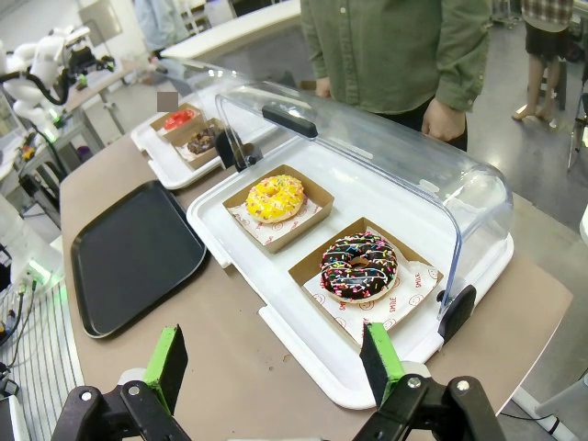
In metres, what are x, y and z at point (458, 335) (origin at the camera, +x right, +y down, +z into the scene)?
(0.182, 0.122, 0.333)

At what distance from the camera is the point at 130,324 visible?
0.46 m

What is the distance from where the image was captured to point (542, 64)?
1352 mm

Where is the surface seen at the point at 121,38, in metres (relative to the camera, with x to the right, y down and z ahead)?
(-2.244, -2.423, 3.362)

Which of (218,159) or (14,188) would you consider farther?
(14,188)

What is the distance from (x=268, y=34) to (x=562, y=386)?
183.4 cm

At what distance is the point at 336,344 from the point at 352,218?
0.20 metres

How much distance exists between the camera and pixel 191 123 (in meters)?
0.80

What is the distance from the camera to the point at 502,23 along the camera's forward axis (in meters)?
2.85

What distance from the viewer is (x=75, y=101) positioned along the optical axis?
1.68 metres

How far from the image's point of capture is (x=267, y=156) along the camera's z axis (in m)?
0.60

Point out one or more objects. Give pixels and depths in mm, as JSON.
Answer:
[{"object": "yellow-iced donut", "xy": [274, 198], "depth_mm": 505}, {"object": "lidded white tray", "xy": [304, 344], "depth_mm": 340}]

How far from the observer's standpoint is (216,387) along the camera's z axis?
1.191ft

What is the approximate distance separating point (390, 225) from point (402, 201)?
0.168 ft

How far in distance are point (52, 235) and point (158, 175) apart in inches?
79.49

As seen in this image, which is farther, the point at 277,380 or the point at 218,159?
the point at 218,159

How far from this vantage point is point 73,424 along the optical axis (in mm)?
63

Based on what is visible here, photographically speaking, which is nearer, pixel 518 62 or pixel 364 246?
pixel 364 246
